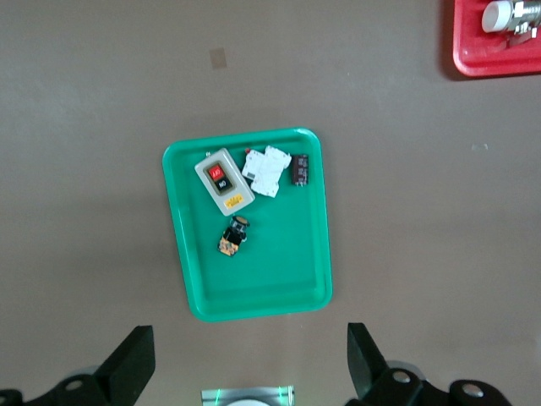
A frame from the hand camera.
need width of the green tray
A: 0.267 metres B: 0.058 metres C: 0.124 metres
A
